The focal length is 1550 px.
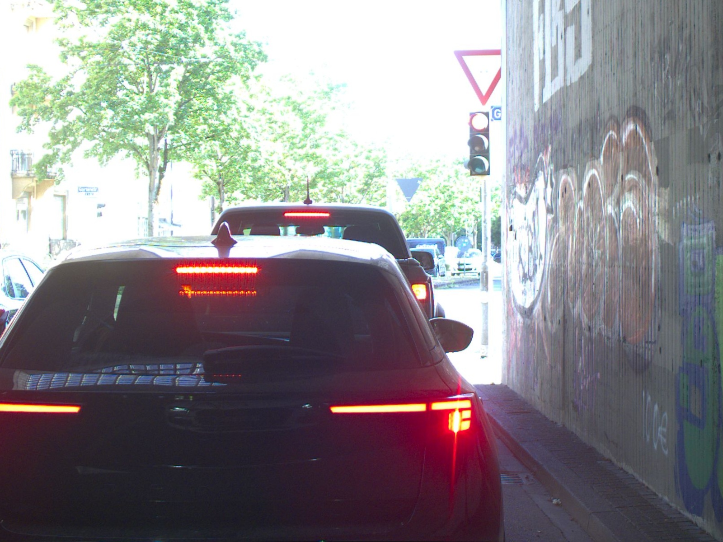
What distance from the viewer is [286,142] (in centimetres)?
6528

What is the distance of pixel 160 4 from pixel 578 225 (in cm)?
4498

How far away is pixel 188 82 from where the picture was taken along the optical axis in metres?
53.9

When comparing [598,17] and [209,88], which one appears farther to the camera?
[209,88]

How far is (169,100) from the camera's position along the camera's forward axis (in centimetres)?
5480

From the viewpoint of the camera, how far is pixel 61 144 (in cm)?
5816

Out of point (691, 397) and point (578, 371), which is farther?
point (578, 371)

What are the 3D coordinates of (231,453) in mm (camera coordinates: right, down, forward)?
(-363, 504, 4309)

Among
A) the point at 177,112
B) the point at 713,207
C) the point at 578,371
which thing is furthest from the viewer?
the point at 177,112

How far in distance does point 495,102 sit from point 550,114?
6.25m

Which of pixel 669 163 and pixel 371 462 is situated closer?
pixel 371 462

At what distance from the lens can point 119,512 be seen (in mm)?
4248

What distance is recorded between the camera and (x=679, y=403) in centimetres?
843

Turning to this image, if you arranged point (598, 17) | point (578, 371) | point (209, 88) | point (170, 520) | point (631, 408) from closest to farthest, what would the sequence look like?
point (170, 520) → point (631, 408) → point (598, 17) → point (578, 371) → point (209, 88)

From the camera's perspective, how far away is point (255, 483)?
4290mm

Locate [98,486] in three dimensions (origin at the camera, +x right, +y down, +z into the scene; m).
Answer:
(-0.74, 0.60, 4.36)

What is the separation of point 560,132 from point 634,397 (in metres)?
3.54

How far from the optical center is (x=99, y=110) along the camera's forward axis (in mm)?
57614

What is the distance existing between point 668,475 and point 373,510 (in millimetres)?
4624

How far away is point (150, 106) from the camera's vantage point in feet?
179

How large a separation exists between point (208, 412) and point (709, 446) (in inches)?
168

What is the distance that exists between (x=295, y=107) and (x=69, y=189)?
10.3 metres

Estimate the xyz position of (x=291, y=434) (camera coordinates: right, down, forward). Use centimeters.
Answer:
(-20, 45, 430)
